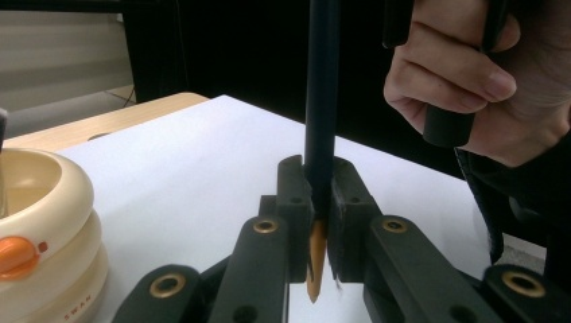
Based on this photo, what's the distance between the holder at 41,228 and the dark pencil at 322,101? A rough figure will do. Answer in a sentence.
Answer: The dark pencil at 322,101 lies at a distance from the holder at 41,228 of about 6 inches.
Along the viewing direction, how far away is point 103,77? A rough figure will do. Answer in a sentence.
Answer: The range from the camera to point 103,77 is 60 inches.
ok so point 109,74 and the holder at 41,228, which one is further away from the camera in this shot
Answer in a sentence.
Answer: Checking point 109,74 against the holder at 41,228, the farther from the camera turns out to be point 109,74.
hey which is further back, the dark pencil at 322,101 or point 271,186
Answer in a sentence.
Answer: Out of the dark pencil at 322,101 and point 271,186, the one further from the camera is point 271,186.
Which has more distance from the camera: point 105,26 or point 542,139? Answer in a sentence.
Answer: Of the two, point 542,139 and point 105,26, the farther is point 105,26.
